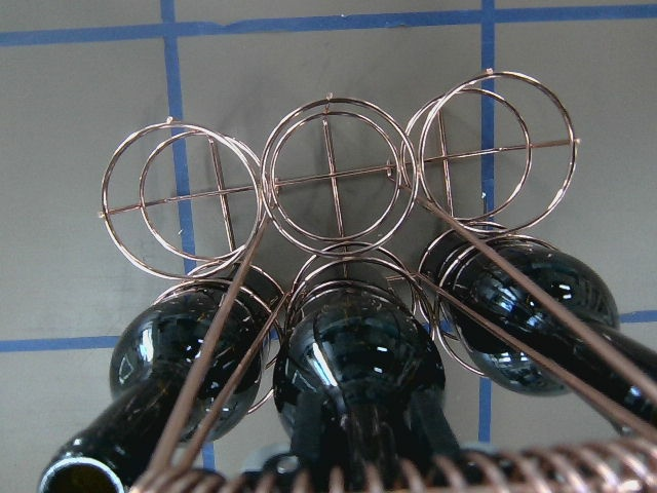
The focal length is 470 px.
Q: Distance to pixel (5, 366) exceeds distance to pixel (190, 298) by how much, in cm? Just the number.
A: 15.9
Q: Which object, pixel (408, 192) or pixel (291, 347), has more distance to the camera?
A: pixel (408, 192)
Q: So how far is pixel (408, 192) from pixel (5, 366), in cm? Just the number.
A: 36.1
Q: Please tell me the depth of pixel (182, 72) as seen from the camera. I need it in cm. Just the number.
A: 35.5
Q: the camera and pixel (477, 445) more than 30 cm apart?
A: Yes
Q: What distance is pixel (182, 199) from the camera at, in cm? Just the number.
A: 37.1
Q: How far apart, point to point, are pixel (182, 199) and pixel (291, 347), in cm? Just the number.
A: 22.0
